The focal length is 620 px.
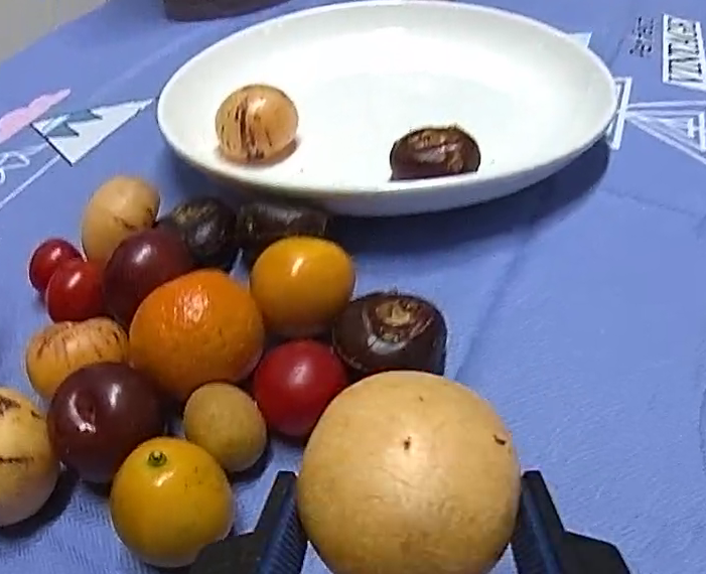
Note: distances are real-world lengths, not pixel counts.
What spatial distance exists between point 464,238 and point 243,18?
406 mm

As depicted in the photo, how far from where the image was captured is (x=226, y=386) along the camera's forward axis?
194mm

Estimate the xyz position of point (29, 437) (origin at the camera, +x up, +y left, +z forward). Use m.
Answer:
(-0.045, 0.104, 0.173)

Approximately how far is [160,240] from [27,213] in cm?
15.9

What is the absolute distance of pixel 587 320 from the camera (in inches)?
8.97

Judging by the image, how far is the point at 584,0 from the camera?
523 millimetres

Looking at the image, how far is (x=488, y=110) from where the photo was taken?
35.0cm

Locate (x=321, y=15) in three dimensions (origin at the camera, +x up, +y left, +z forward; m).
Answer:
(0.198, 0.026, 0.421)

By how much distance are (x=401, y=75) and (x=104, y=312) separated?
251 millimetres

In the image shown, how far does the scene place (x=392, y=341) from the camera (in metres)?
0.203

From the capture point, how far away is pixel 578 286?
0.242 metres

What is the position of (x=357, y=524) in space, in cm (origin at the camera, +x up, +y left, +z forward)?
(-3.9, 0.0, 9.7)

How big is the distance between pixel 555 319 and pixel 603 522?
0.087m

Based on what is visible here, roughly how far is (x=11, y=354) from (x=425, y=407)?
0.714ft

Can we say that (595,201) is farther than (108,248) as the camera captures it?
Yes

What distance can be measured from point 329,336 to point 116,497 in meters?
0.099

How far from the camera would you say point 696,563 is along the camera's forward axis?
150mm

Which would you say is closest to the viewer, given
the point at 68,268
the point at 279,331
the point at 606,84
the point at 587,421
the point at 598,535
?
the point at 598,535

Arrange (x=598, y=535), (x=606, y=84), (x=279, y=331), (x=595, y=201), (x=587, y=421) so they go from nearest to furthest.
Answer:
(x=598, y=535) → (x=587, y=421) → (x=279, y=331) → (x=595, y=201) → (x=606, y=84)

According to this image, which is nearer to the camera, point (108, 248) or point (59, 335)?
point (59, 335)

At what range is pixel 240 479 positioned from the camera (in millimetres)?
193

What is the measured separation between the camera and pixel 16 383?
0.235 metres
